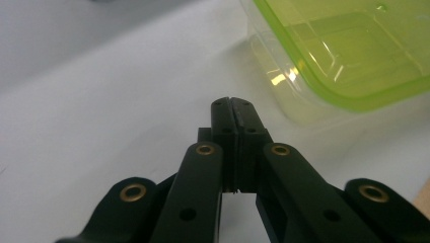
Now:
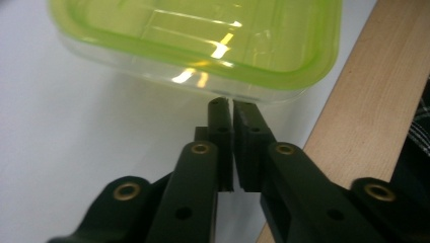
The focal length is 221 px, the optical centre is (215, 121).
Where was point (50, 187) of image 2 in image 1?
hidden
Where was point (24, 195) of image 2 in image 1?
hidden
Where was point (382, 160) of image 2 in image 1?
out of view
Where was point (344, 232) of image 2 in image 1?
on the gripper
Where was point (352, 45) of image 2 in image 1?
out of view
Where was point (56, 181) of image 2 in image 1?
hidden
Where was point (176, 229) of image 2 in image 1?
on the gripper
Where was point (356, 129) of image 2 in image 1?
out of view
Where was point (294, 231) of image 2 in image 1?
on the gripper
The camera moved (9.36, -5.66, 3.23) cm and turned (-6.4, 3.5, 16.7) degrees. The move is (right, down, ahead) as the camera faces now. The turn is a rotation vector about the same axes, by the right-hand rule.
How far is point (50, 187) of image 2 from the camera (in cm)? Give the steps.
Match in image 1: hidden, so can't triangulate
Estimated depth ≈ 11.0 cm
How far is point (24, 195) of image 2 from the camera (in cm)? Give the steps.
Match in image 1: hidden, so can't triangulate
Estimated depth ≈ 10.9 cm
